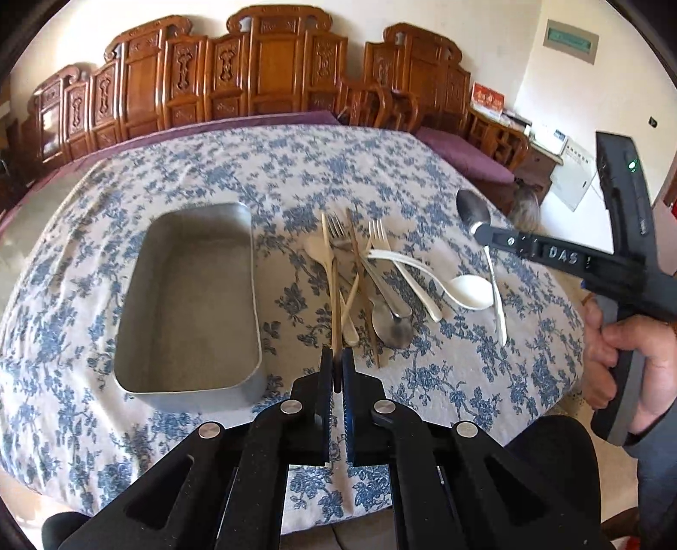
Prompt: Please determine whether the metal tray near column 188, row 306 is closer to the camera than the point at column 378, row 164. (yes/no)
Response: yes

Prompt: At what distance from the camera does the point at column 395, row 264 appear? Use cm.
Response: Roughly 31.4 cm from the viewpoint.

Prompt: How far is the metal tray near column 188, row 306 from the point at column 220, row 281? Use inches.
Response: Just about 1.8 in.

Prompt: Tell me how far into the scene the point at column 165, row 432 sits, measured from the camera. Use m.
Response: Depth: 0.154 m.

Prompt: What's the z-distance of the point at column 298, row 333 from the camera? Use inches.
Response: I'd say 9.5 in.

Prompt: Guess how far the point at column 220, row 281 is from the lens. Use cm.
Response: Its depth is about 26.7 cm.

